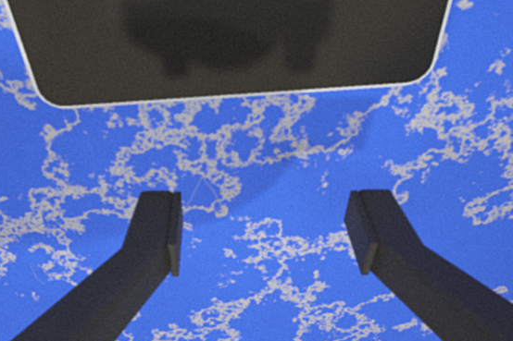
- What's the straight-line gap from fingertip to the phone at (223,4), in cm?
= 6.4
